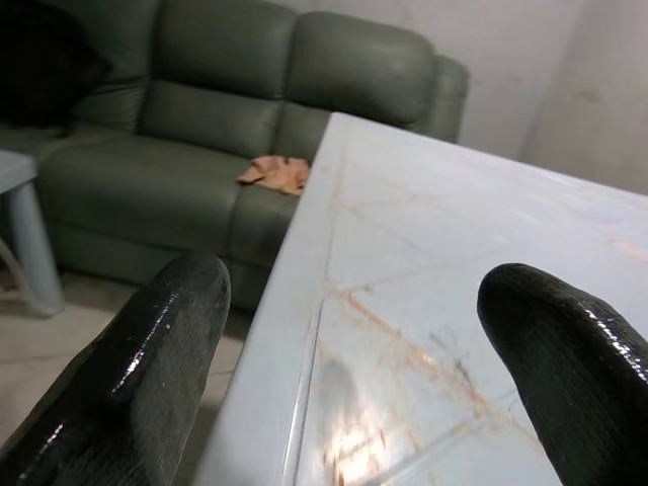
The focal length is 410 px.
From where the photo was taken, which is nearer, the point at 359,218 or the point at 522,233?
the point at 359,218

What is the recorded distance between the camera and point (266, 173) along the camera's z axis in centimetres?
123.1

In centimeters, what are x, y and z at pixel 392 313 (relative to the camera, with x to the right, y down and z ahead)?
(4.0, 4.7, 27.4)

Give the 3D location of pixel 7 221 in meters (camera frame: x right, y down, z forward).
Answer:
(-0.813, -0.052, 1.036)

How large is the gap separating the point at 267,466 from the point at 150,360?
12.5 cm

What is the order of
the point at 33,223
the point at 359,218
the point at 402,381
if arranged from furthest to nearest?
the point at 33,223 → the point at 359,218 → the point at 402,381

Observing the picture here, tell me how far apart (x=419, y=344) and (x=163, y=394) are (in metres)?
0.21

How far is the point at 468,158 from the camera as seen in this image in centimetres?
77.2

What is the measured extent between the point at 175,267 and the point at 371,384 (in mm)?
154

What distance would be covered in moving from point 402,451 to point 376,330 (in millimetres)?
80

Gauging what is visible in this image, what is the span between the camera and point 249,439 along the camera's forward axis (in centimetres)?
17.2

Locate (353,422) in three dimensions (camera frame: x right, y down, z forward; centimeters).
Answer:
(1.1, 8.4, 19.2)

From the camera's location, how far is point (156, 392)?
0.209ft

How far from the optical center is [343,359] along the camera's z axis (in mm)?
226

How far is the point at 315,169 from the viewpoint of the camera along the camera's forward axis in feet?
1.63

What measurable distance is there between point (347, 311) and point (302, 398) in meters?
0.08

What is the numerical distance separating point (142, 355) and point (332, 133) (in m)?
0.65

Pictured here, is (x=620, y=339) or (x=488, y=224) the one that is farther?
(x=488, y=224)

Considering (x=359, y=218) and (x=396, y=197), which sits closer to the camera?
(x=359, y=218)

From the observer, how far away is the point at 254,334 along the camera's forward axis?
0.741 ft

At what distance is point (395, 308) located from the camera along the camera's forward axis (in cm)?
28.1

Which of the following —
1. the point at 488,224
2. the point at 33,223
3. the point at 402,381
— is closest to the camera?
the point at 402,381

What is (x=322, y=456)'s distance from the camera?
17.4 centimetres
